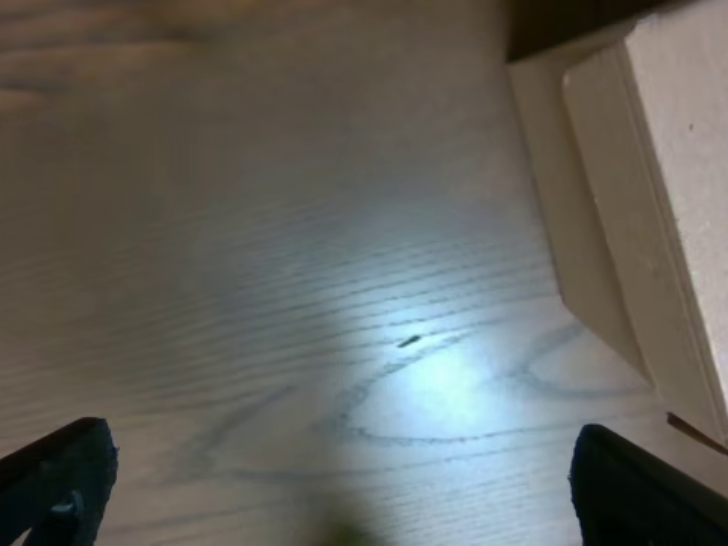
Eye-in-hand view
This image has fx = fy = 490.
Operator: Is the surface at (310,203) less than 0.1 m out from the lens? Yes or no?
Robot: no
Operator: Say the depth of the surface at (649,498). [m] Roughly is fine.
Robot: Maybe 0.07 m.
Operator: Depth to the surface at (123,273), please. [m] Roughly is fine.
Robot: Maybe 0.25 m.
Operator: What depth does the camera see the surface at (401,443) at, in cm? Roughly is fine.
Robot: 30 cm or so.
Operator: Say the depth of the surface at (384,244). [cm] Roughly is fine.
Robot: Estimated at 26 cm.
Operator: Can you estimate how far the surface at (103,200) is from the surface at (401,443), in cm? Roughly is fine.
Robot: ~22 cm
